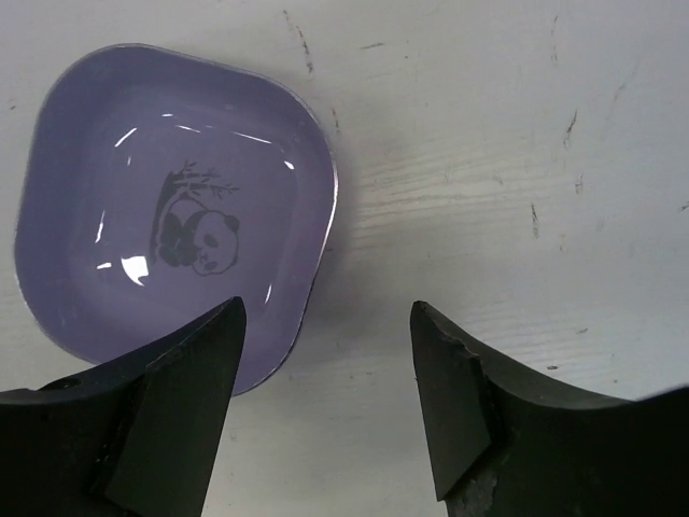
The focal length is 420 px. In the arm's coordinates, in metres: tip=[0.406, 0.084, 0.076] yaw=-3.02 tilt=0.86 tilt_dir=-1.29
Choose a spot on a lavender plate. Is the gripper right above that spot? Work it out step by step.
Lavender plate: pixel (180, 189)
Where the gripper would land: (353, 294)
Gap right in the image ≈ -0.090 m
Gap up in the image ≈ 0.051 m
Image right, in the arm's axes = (cos(yaw), sin(yaw)) = (cos(-3.02), sin(-3.02)) = (-0.993, -0.121)
Image up, in the arm's axes = (-sin(yaw), cos(yaw)) = (0.121, -0.993)
Move = gap right × image right + gap up × image up = -0.090 × (-0.993, -0.121) + 0.051 × (0.121, -0.993) = (0.096, -0.040) m
Goal = tip + move = (0.406, 0.084) + (0.096, -0.040) = (0.502, 0.044) m
Length of the move = √(0.096² + (-0.040)²) = 0.104 m
Lined up (within 0.02 m)? 0.104 ≥ 0.02, so no
